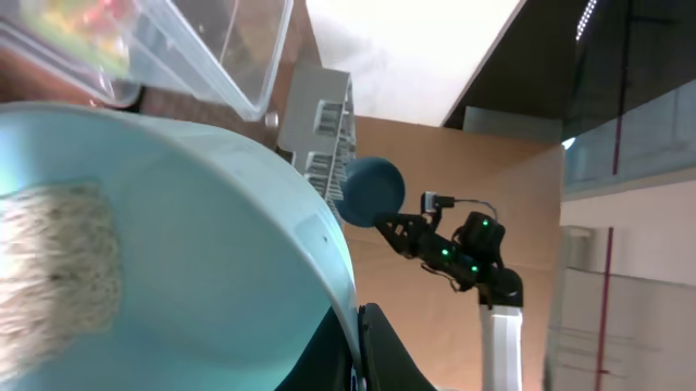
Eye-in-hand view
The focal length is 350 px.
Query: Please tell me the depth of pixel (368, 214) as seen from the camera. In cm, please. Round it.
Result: 93
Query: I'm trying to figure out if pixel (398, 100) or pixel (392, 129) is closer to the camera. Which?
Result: pixel (398, 100)
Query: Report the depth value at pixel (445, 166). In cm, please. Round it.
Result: 113
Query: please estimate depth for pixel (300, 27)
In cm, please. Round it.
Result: 63
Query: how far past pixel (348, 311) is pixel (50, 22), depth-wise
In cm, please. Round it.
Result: 9
